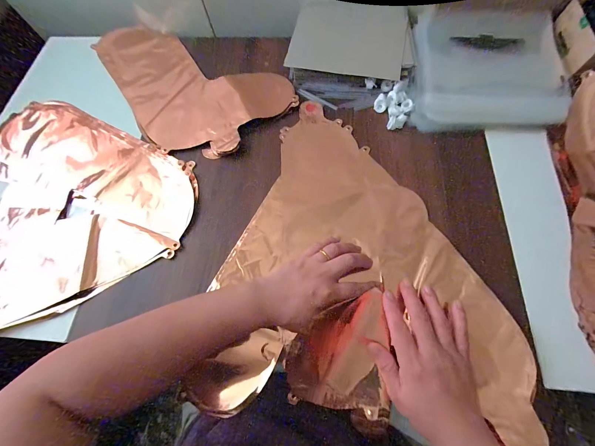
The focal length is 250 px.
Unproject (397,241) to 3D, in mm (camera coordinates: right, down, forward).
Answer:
(135, 25, 345)

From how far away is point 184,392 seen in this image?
241 mm

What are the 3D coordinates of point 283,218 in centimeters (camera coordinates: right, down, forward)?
(-1.9, -0.7, 36.3)

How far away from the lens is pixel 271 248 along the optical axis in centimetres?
34.6

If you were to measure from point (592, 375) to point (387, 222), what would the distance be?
0.268m

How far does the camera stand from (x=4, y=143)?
1.438 ft

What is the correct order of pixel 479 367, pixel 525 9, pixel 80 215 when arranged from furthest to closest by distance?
pixel 525 9 > pixel 80 215 > pixel 479 367

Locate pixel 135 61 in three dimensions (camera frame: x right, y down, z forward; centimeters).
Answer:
(-32.9, -32.8, 51.6)

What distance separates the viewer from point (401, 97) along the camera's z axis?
0.417m

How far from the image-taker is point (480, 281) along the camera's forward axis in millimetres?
313

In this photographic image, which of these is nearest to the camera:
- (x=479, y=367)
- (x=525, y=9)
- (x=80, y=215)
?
(x=479, y=367)

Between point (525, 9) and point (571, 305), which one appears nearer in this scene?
point (571, 305)

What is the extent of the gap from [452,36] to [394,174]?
27.3 cm

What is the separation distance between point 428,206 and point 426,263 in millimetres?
85

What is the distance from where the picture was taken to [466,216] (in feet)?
1.134

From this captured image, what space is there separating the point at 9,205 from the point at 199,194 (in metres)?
0.274

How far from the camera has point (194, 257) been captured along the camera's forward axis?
0.345m

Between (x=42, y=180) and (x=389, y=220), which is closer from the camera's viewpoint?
(x=389, y=220)

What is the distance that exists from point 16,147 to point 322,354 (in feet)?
1.897

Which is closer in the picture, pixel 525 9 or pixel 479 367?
pixel 479 367

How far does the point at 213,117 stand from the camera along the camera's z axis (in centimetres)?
43.0

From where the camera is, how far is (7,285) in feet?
1.071

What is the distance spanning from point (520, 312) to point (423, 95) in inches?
12.92
